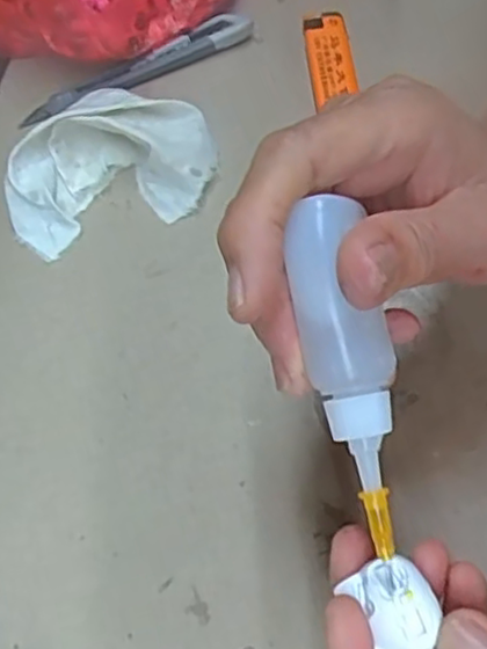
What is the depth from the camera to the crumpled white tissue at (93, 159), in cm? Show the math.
Edges: (4, 198), (211, 134)
Physical size across the line of sight ≈ 10.7 cm
Apparent size = √((211 − 4)² + (198 − 134)²) = 217 px
Focal length ≈ 750 px
Depth = focal length × physical size / apparent size = 750 × 10.7 / 217 = 37.0 cm
